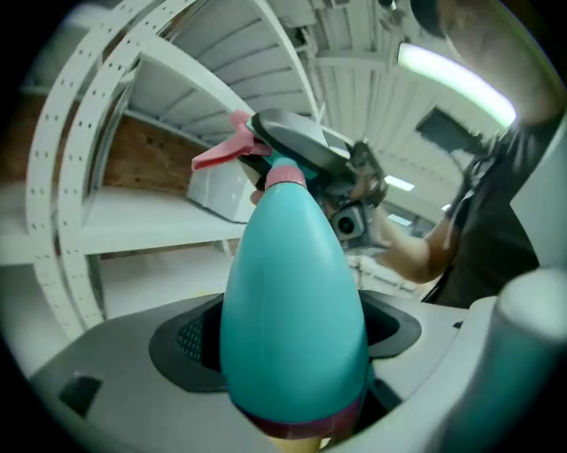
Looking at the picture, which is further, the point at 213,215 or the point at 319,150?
the point at 213,215

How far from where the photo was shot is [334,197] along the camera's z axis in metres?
0.146

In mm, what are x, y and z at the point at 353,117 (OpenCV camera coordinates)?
(1044, -1743, 1653)

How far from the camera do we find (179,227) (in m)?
0.326

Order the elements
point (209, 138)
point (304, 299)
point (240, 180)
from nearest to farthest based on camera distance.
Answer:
1. point (304, 299)
2. point (240, 180)
3. point (209, 138)

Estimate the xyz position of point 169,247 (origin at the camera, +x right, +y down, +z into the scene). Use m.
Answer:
(-0.928, 0.163, 0.848)

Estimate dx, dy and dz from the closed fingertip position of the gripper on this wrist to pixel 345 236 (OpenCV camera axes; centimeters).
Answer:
(4.7, -4.4, 1.4)

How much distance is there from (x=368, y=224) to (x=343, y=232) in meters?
0.024

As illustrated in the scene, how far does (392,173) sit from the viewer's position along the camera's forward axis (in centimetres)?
233.0

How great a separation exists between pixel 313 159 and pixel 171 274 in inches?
36.75

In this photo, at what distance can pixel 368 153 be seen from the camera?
11.4 cm

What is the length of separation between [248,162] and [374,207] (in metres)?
0.133

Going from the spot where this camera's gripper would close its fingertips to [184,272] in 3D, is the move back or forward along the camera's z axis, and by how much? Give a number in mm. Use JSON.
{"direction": "forward", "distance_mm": 581}

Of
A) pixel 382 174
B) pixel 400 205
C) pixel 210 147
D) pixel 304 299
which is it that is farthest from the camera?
pixel 400 205

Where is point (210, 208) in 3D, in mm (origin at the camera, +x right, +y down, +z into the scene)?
(-382, -90, 605)

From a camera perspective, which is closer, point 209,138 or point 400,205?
point 209,138

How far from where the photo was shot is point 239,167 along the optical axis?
0.524 m

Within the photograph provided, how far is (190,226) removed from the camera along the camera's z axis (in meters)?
0.365

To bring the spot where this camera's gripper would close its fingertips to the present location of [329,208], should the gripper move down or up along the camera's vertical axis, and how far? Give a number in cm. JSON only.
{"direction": "up", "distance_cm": 7.4}

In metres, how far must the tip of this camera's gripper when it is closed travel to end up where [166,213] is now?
0.528

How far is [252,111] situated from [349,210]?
1.608 feet

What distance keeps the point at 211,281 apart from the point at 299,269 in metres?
0.865

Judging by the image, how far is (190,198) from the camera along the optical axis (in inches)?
27.74

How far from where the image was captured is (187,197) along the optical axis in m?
0.753

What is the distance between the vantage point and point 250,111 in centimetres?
36.2

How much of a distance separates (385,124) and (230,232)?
99.20 inches

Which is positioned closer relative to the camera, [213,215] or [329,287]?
[329,287]
